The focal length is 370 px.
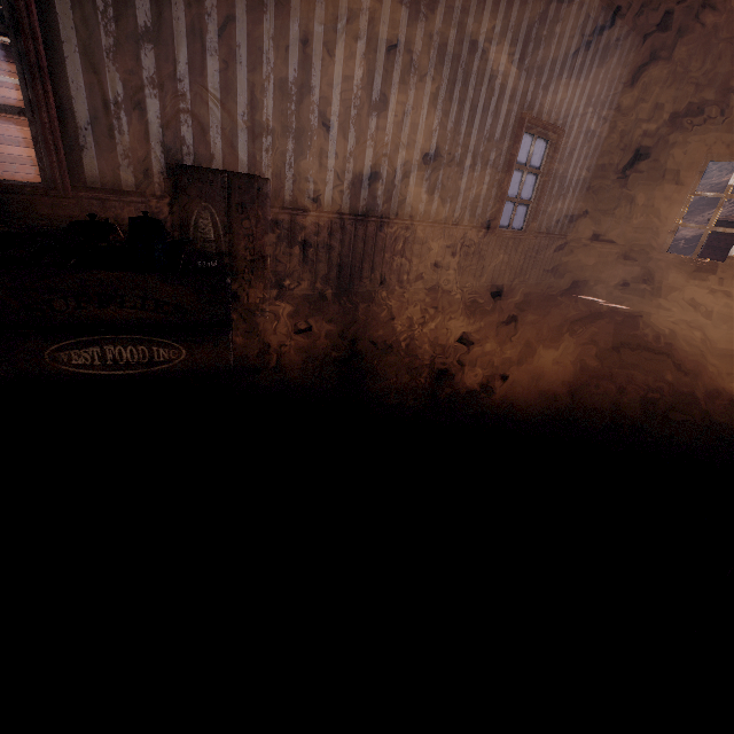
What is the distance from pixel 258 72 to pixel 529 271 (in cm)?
518

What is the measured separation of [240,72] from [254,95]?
0.56 feet

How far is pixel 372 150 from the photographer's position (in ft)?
12.7

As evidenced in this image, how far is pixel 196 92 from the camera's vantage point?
284 cm

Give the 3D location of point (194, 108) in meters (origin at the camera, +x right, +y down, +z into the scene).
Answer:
(-1.35, -2.03, 2.88)

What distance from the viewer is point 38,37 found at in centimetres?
223

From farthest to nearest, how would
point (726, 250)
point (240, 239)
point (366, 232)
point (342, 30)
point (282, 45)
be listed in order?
point (726, 250) → point (366, 232) → point (342, 30) → point (282, 45) → point (240, 239)

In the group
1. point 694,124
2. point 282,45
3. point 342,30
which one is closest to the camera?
point 282,45

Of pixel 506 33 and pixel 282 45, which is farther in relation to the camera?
pixel 506 33

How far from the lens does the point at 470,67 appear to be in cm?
414

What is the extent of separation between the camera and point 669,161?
5586mm

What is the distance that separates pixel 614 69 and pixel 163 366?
297 inches

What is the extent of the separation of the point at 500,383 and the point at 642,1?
6.39 m

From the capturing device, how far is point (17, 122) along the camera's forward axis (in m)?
9.60

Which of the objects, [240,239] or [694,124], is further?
[694,124]

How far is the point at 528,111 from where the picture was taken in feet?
16.2

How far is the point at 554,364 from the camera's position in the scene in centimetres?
315

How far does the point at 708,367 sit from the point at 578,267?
3.73 meters

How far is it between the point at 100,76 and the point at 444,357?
124 inches

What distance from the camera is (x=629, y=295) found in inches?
246

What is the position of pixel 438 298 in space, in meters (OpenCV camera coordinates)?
(0.92, -0.87, 4.70)

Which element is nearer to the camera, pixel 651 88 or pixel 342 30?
pixel 342 30

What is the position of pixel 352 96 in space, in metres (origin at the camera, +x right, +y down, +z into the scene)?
(-0.14, -2.60, 3.53)
